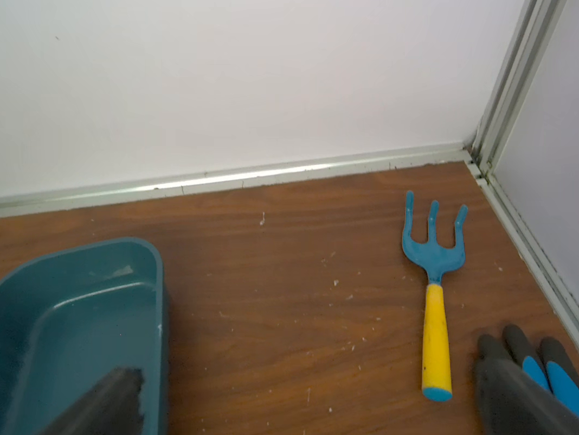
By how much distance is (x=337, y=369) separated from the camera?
372 mm

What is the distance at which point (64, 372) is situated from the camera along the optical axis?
0.374 metres

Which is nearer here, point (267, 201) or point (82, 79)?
point (82, 79)

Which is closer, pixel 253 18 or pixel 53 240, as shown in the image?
pixel 253 18

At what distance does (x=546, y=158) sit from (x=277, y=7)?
0.375 m

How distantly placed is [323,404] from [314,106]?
33.0 cm

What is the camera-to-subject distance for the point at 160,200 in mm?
531

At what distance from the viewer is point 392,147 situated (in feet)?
1.827

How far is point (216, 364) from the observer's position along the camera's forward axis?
381 mm

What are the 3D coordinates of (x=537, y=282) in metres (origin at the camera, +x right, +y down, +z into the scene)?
(0.281, 0.066, 0.418)

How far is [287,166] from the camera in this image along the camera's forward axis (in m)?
0.546

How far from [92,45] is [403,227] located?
1.372 feet

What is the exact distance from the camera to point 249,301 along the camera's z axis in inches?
16.52

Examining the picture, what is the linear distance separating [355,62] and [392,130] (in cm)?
12.6

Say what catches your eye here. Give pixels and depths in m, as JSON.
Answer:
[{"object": "yellow handle", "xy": [437, 344], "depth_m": 0.358}, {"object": "teal box", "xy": [78, 256], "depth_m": 0.390}]

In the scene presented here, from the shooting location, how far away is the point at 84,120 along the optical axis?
0.458m

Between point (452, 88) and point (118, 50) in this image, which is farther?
point (452, 88)

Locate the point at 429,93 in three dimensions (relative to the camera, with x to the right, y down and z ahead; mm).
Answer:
(197, -163, 496)
